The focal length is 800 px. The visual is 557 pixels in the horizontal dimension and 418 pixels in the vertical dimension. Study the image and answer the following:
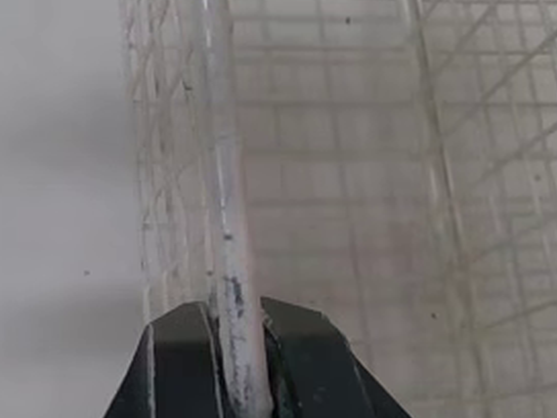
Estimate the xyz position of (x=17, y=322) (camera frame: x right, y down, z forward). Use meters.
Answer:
(-0.055, 0.024, 0.163)

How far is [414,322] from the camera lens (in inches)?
7.58

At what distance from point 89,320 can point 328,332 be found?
0.333ft

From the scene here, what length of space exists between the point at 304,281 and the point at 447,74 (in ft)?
0.22

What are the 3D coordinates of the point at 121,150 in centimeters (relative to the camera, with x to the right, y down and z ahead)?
(-3.6, -1.3, 18.4)

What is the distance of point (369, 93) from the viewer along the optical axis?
0.21 meters

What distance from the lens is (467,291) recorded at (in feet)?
0.65

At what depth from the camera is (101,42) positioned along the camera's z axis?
191 millimetres

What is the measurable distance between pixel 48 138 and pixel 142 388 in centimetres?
11.9

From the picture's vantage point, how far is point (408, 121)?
20.9cm

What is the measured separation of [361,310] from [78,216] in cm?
6.9

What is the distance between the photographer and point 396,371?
188 millimetres

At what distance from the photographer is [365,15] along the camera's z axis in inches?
8.49

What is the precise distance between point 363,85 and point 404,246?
0.139 feet

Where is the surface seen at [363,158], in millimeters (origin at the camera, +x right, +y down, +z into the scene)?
(20, -12, 203)

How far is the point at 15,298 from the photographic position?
0.541 feet

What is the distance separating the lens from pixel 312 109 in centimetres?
20.3

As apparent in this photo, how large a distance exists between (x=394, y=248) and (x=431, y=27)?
0.06 meters
